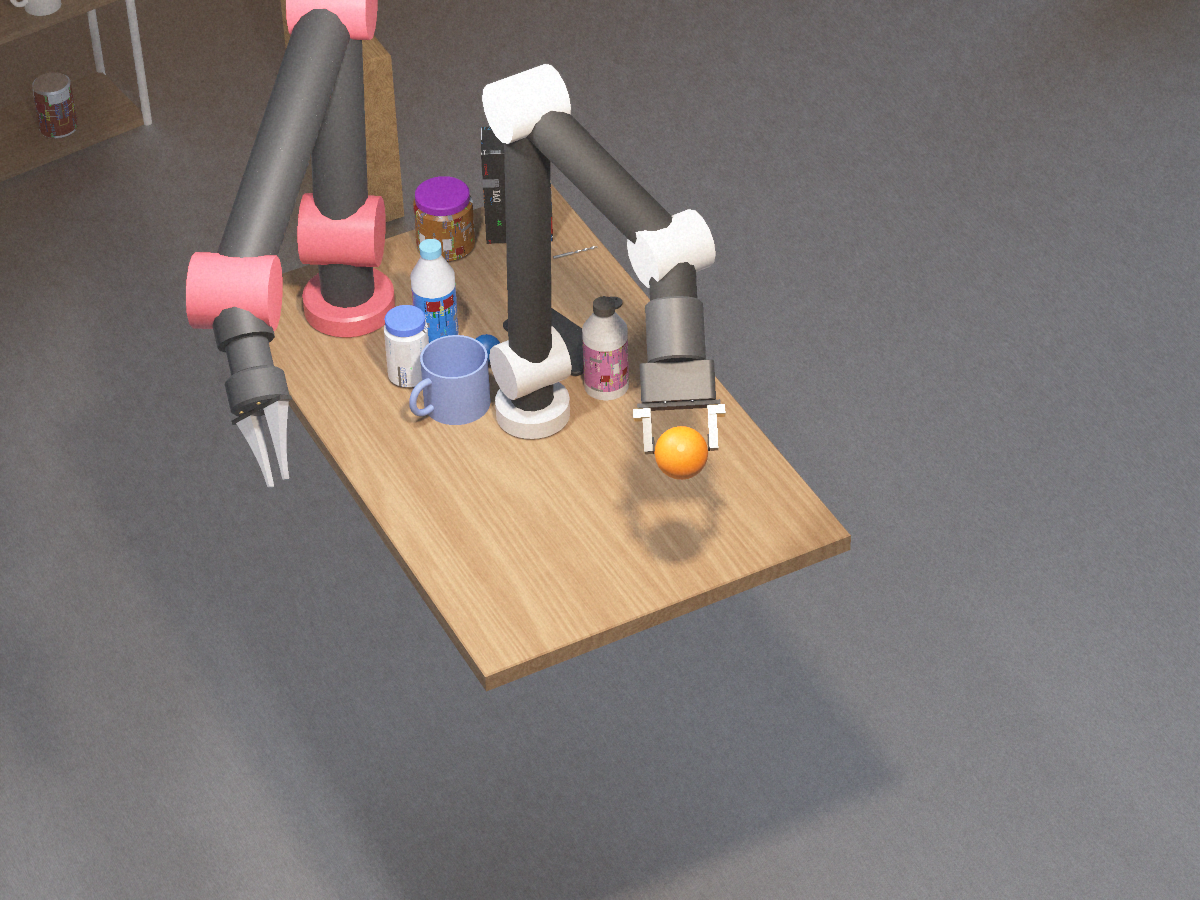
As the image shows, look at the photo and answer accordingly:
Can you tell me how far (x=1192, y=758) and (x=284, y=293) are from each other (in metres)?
1.585

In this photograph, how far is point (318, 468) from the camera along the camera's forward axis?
5.533m

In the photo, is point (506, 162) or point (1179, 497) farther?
point (1179, 497)

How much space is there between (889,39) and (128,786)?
2.371 meters

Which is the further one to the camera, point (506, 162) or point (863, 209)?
point (863, 209)

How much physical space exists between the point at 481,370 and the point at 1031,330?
5.540ft

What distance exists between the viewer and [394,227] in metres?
6.028

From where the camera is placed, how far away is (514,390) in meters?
4.311

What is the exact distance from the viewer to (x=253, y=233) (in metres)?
4.170

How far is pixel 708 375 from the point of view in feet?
13.120

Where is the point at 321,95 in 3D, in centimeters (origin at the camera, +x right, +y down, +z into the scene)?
(-36.9, -46.9, 425.6)

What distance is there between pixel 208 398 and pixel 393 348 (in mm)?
1335

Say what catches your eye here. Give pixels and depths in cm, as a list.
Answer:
- bottle (605,352): 436.7 cm

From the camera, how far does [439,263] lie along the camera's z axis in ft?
14.513

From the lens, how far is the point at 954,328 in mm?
5769

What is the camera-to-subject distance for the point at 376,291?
14.957 ft

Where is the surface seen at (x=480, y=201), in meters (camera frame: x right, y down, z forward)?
(-0.226, -0.470, 6.080)

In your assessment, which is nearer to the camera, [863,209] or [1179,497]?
[1179,497]
